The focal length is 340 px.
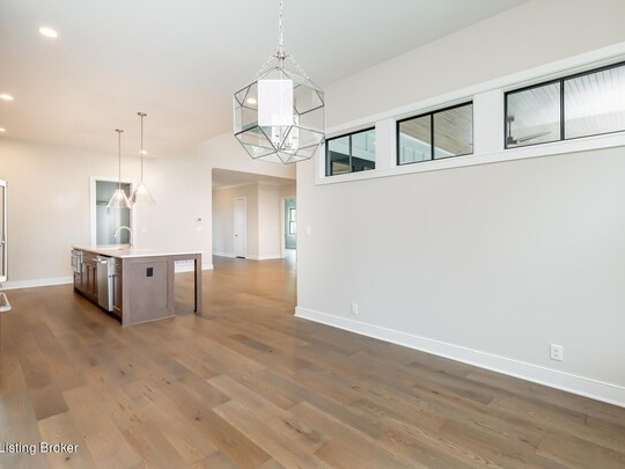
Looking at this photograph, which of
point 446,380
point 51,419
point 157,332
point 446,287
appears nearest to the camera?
point 51,419

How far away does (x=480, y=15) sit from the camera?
9.28 feet

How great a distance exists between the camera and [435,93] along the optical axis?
10.6ft

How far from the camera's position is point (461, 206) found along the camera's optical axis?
305cm

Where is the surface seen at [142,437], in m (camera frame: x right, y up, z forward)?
(-0.98, -1.17, 1.98)

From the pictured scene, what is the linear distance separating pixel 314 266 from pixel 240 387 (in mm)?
2093

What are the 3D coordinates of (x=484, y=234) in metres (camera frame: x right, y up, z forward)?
(1.52, 0.00, 2.91)

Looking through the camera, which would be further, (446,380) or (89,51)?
(89,51)

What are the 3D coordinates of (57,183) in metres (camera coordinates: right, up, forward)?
(-5.38, 1.08, 7.29)

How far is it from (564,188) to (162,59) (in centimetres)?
399

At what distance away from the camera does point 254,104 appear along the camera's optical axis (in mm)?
1879

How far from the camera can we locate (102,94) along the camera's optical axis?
15.1 ft

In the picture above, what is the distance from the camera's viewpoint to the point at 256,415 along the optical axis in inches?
86.8

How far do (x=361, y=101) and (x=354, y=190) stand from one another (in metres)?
1.04

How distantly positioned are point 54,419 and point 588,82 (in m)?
4.39

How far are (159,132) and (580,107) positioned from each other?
249 inches

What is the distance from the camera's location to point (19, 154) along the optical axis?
6858mm

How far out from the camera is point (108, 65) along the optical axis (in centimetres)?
379

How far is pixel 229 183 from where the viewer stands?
12607 mm

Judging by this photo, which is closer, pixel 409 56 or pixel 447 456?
pixel 447 456

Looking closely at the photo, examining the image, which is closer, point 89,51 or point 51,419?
point 51,419

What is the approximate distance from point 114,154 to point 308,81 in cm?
764

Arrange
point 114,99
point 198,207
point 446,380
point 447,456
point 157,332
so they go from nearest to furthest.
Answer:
point 447,456 → point 446,380 → point 157,332 → point 114,99 → point 198,207
